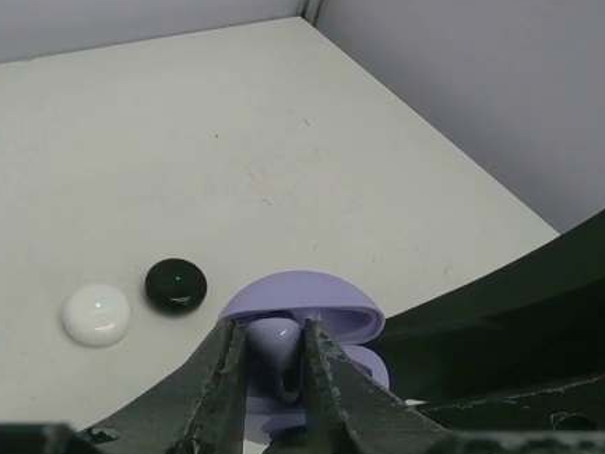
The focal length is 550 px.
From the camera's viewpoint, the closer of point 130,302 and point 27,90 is point 130,302.
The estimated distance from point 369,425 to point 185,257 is 401 mm.
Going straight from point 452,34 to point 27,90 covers 504 mm.
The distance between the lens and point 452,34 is 713 mm.
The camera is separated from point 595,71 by 606 mm.
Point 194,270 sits 432 mm from the camera.
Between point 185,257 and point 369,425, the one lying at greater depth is point 185,257.
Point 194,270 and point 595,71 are 476 mm apart.
